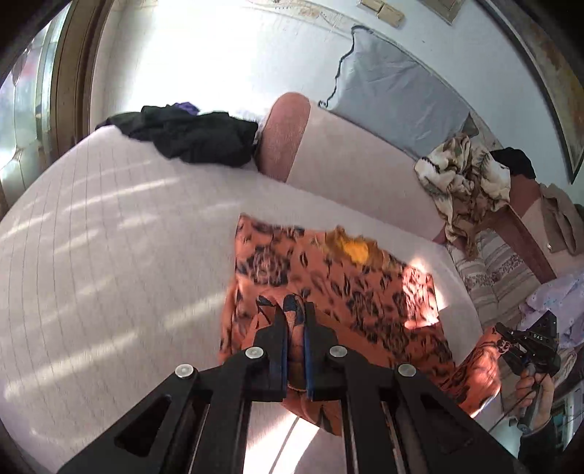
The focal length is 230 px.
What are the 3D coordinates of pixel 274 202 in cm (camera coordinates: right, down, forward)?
(-4.0, -10.6, 50.7)

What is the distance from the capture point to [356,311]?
0.345 metres

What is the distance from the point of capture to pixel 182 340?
0.227 metres

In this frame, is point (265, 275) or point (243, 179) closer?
point (265, 275)

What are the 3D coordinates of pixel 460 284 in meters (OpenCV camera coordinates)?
(0.594, 0.126, 0.616)

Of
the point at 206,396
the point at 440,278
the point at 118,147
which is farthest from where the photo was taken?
the point at 440,278

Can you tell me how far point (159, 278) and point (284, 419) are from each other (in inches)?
9.54

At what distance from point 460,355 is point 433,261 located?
34.3cm

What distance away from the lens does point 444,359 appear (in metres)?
0.339

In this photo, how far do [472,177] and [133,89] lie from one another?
1459 mm

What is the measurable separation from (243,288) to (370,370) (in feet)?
0.796

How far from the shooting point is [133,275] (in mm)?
249

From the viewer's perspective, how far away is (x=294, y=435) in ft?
0.625

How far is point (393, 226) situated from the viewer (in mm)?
701

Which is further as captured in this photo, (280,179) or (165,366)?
(280,179)

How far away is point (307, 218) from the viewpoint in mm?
516

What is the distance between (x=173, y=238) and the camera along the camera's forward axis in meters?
0.322

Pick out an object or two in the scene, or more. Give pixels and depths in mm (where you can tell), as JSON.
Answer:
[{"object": "orange floral garment", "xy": [347, 292], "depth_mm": 368}, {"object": "sofa seat", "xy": [91, 237]}, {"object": "wall", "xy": [204, 55]}]
